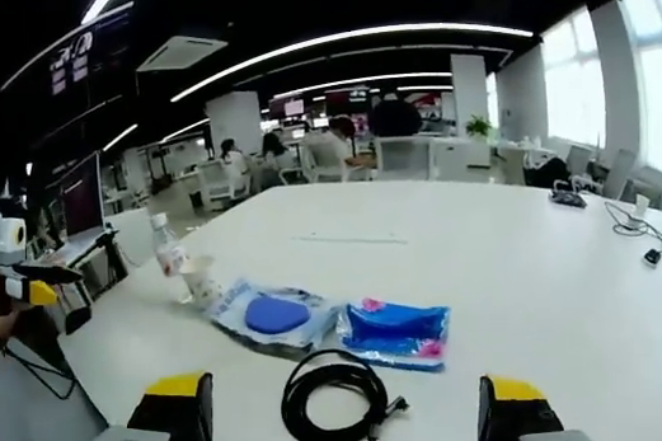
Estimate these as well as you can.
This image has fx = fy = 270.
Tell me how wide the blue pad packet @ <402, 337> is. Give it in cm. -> approx. 13.5 cm
